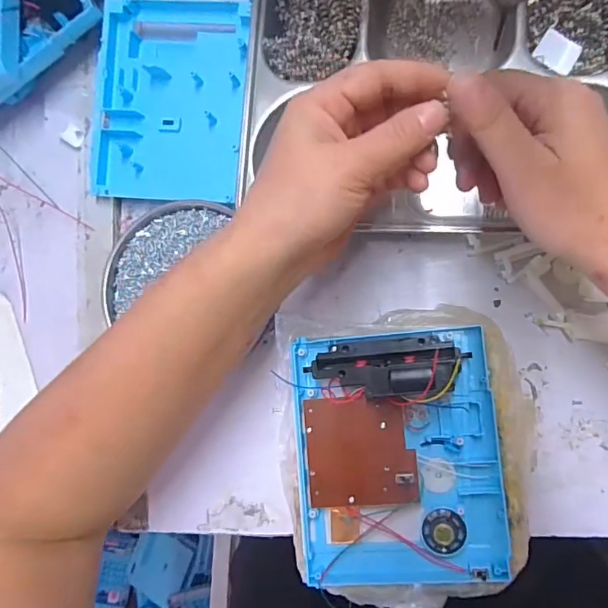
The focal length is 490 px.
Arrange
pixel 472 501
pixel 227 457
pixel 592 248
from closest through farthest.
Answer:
1. pixel 592 248
2. pixel 472 501
3. pixel 227 457

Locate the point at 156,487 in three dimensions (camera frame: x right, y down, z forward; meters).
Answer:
(-0.115, 0.147, 0.397)

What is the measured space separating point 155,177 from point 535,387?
1.125 feet

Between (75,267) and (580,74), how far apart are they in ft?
1.370

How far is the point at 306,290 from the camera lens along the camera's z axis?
1.250 feet

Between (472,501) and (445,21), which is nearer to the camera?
(472,501)

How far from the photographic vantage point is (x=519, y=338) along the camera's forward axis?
34.3cm

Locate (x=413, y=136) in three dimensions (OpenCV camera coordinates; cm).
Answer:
(5.6, -8.3, 24.1)

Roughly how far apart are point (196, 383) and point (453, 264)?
20.5 cm

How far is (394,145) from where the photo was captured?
0.786 feet

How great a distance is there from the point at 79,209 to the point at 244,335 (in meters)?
0.239

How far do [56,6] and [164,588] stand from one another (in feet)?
3.168

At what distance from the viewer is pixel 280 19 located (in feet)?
1.268

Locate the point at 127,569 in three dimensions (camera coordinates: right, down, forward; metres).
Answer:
(-0.357, 0.549, 1.030)

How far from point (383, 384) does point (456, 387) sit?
0.183 ft

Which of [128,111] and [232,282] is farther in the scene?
[128,111]

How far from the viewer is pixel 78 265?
43.1 centimetres

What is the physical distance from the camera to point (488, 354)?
0.310 metres

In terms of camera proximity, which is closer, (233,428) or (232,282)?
(232,282)

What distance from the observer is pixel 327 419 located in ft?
1.087

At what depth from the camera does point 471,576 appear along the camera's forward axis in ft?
0.968

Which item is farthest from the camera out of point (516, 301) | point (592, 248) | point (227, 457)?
point (227, 457)

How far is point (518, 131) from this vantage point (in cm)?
21.9
